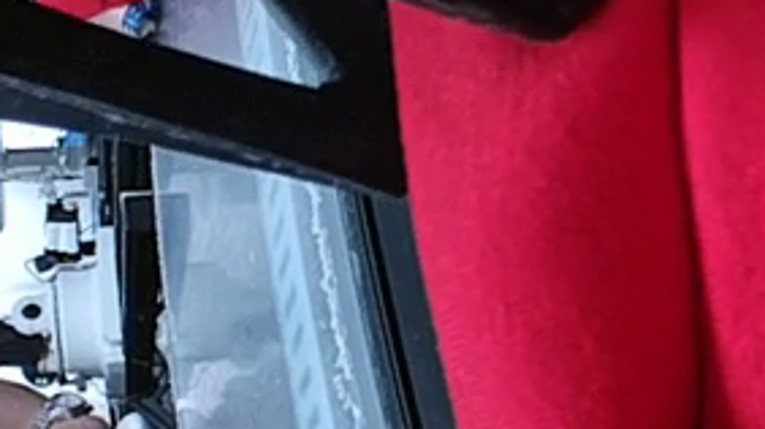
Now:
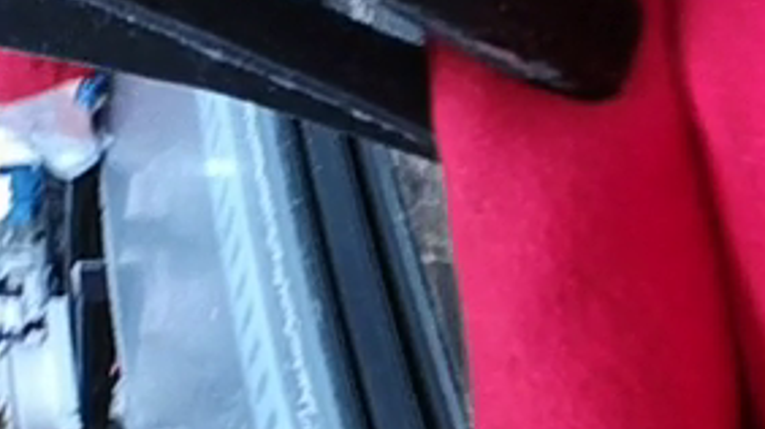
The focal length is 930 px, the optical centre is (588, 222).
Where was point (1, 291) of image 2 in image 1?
[54, 216]
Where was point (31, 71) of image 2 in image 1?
out of view
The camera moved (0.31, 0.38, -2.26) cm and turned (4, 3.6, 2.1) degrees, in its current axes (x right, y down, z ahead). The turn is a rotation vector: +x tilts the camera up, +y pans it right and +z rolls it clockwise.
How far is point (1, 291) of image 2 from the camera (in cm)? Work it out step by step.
In image 1: (54, 216)
Lens distortion: too large to triangulate
Estimated depth: about 261.6 cm
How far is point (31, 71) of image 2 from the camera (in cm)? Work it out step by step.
In image 1: out of view, so can't triangulate
Estimated depth: about 55.5 cm
